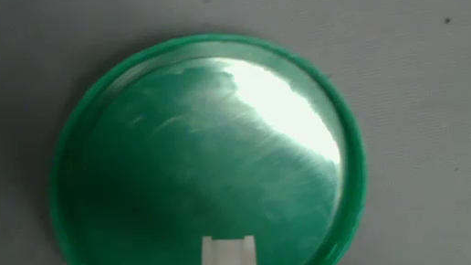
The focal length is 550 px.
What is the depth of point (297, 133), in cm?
15.9
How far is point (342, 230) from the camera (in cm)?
17.0
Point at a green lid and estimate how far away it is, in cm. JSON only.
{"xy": [216, 135], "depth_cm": 15.8}
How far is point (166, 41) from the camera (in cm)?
14.7
